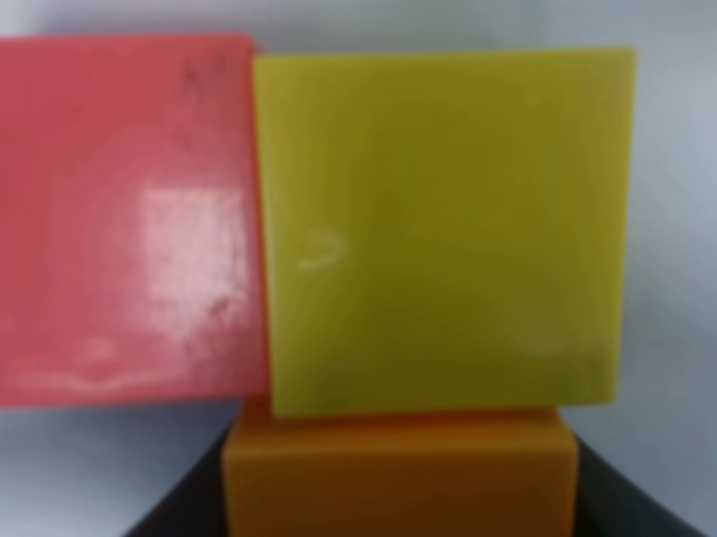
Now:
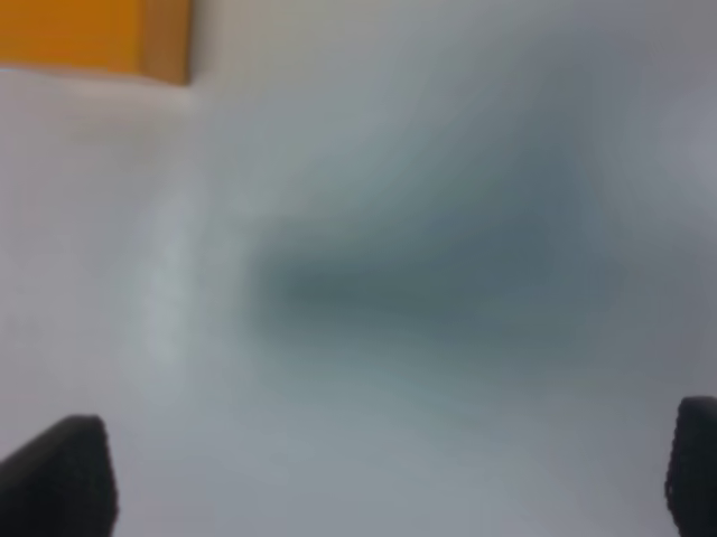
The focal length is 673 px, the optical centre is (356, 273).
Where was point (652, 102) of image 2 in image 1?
out of view
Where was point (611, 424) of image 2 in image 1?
out of view
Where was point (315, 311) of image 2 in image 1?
out of view
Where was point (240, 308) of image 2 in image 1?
out of view
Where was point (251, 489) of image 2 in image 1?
out of view
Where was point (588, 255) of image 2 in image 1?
out of view
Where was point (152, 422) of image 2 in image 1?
out of view
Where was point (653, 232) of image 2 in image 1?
out of view
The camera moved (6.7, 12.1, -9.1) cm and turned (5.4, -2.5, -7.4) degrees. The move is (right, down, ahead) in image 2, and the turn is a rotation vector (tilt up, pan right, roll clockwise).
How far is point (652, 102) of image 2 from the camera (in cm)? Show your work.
In image 1: out of view, so can't triangulate
Depth by eye ≈ 19.3 cm
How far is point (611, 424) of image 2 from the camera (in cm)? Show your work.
In image 1: out of view, so can't triangulate
Depth by eye ≈ 20.6 cm
